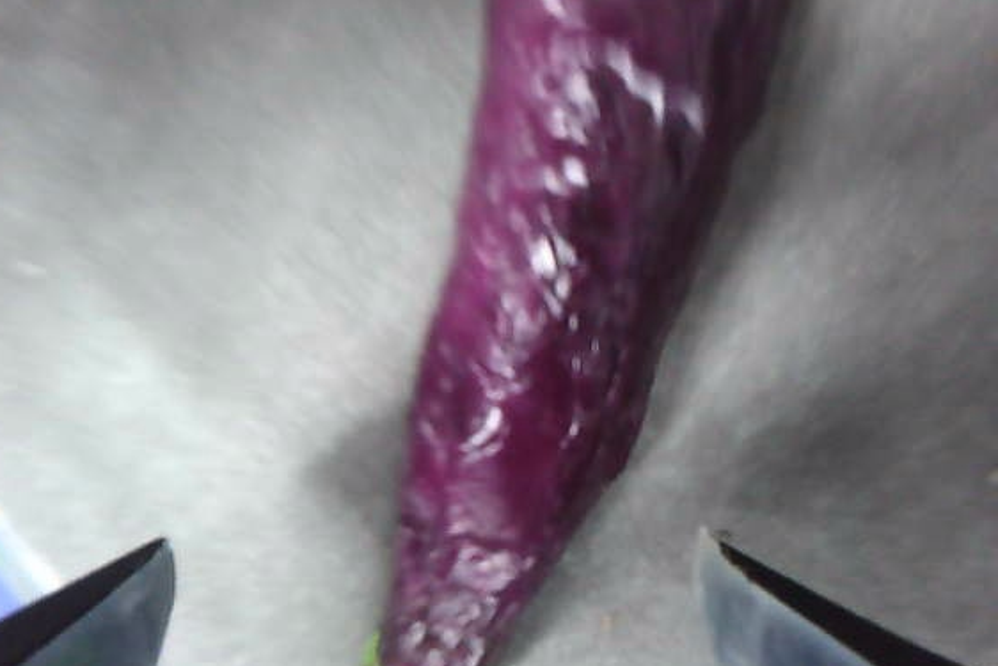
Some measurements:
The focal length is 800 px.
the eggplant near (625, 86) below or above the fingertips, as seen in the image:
above
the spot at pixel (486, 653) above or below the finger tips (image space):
below
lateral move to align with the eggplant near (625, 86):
2.4 cm to the right
